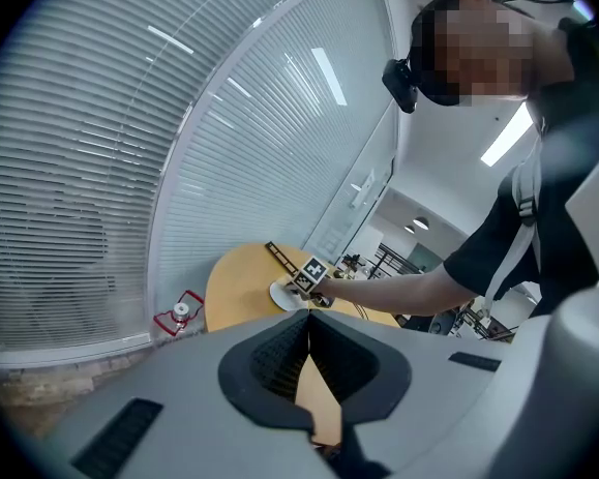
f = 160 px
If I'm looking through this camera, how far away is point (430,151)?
1917 millimetres, roughly.

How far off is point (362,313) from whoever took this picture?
It's about 700 millimetres away.

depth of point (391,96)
Estimated at 921 millimetres.

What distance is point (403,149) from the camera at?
That's 2020 millimetres.

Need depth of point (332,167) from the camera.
Its depth is about 985 millimetres.

